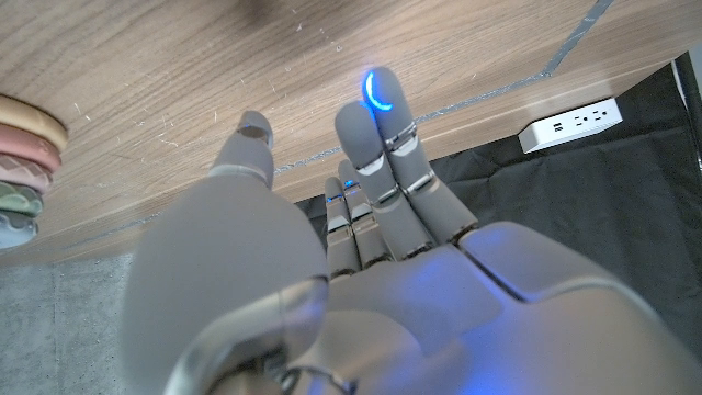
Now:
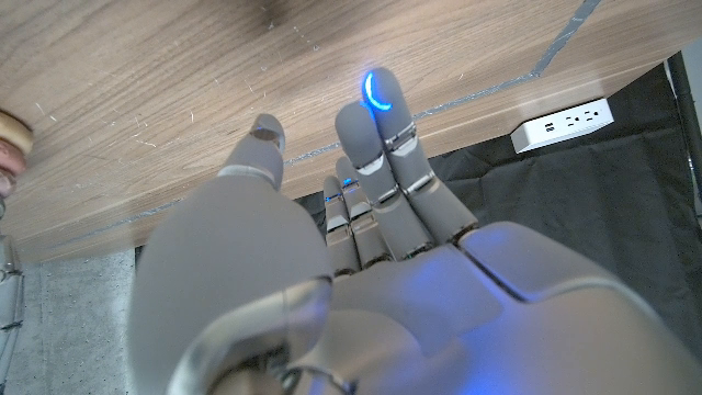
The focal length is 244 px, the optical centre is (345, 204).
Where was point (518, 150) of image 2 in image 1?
[526, 151]
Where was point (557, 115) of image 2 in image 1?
[566, 115]
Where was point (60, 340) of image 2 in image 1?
[72, 340]
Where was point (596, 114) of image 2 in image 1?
[604, 114]
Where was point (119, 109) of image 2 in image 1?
[149, 108]
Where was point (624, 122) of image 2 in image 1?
[632, 122]
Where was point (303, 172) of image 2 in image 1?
[312, 173]
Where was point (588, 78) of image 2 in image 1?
[596, 78]
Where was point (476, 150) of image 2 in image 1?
[484, 151]
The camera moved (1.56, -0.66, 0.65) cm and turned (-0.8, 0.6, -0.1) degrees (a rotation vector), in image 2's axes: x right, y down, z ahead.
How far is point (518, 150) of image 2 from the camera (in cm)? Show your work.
Same point in image 1: (526, 151)
Lens distortion: small
With the camera's turn undone = (526, 151) rotated by (0.8, -0.6, 0.1) degrees = (523, 148)
Disparity in x = 523 − 518 = 5 px, too small to triangulate
Estimated depth ≈ 53.5 cm
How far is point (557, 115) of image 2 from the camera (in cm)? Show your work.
Same point in image 1: (566, 115)
Lens distortion: small, but non-square pixels can throw off triangulation
Estimated depth ≈ 46.3 cm
